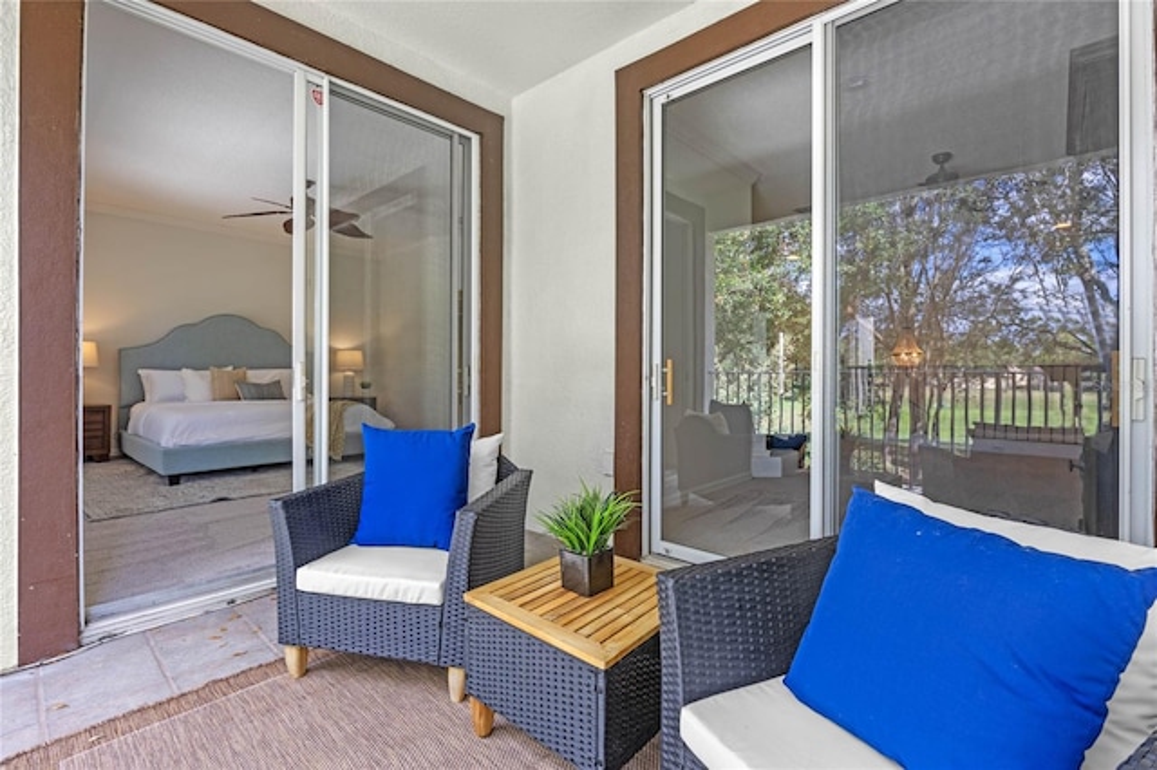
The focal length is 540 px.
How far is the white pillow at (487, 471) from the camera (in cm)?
226.8
